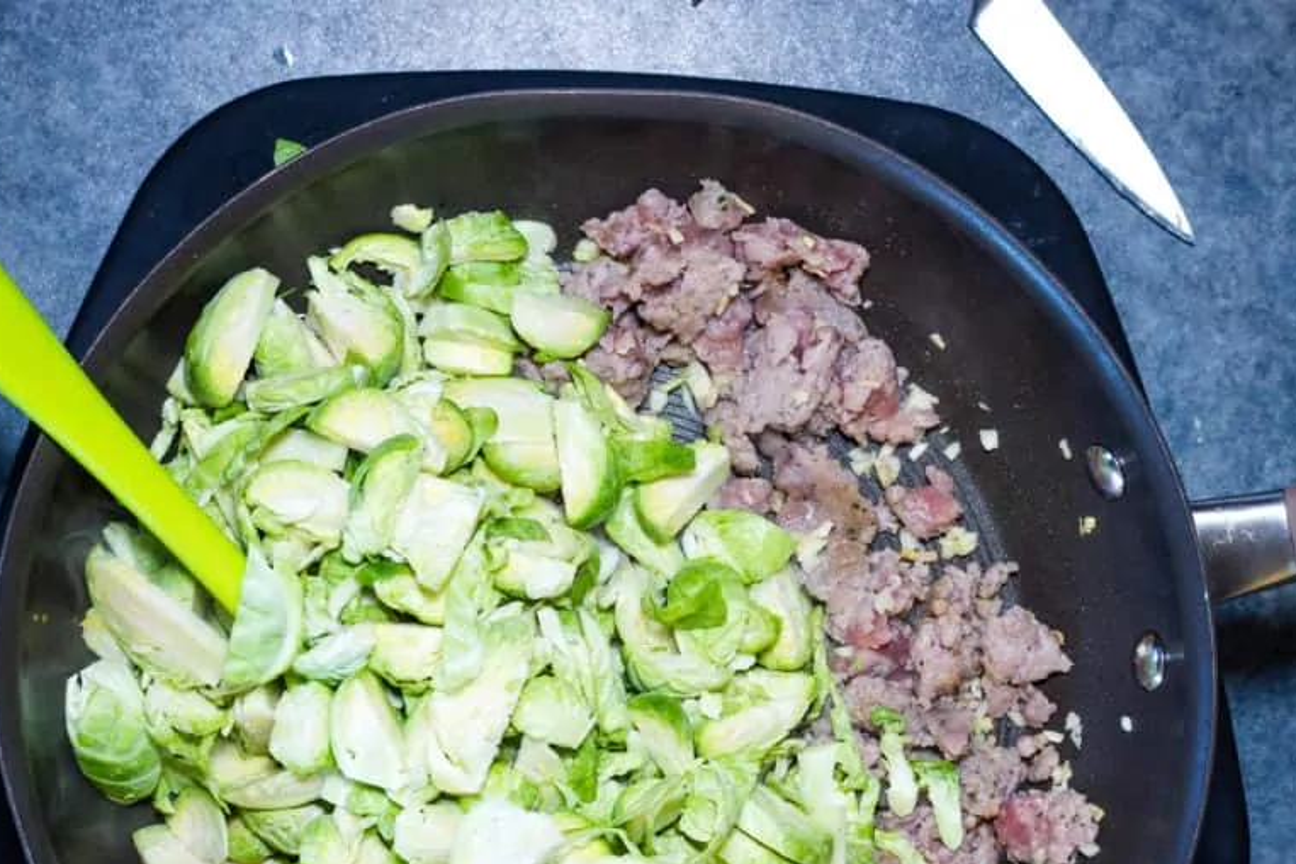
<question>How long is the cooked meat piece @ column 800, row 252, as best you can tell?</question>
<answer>About 3.5 centimeters.</answer>
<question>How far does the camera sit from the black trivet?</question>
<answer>That's 67.1 centimeters.</answer>
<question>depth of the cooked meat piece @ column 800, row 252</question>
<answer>The cooked meat piece @ column 800, row 252 sits about 68.2 centimeters away.</answer>
